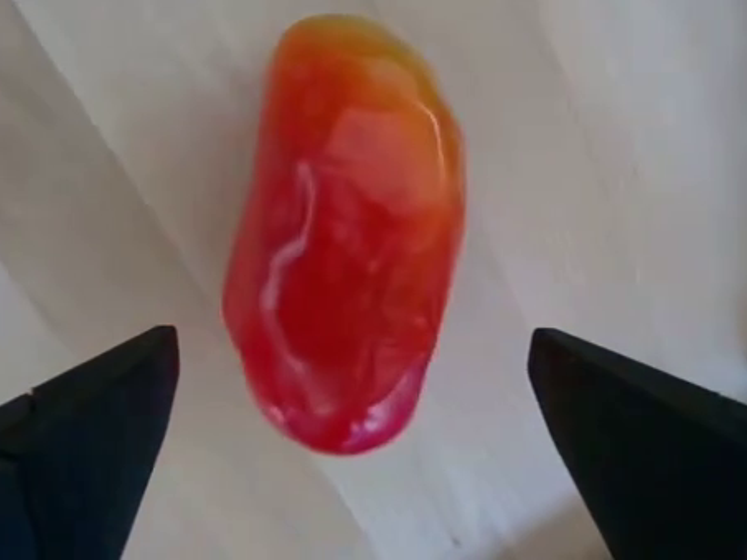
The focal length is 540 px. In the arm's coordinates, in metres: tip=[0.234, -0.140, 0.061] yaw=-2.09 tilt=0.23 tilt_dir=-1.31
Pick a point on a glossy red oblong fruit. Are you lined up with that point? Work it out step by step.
Glossy red oblong fruit: pixel (350, 229)
Spot straight below the gripper: (338, 320)
Offset right in the image ~ 0.003 m
Offset up in the image ~ 0.023 m
Image right, in the arm's axes = (cos(yaw), sin(yaw)) = (cos(-2.09), sin(-2.09)) = (-0.496, -0.868)
Image up, in the arm's axes = (-sin(yaw), cos(yaw)) = (0.868, -0.496)
Move = offset right * image right + offset up * image up = 0.003 * (-0.496, -0.868) + 0.023 * (0.868, -0.496) = (0.018, -0.014) m
New position = tip + move = (0.234, -0.140) + (0.018, -0.014) = (0.252, -0.154) m
Length of the move = sqrt(0.018**2 + (-0.014)**2) = 0.023 m
Lined up (within 0.02 m)? 0.023 >= 0.02, so no
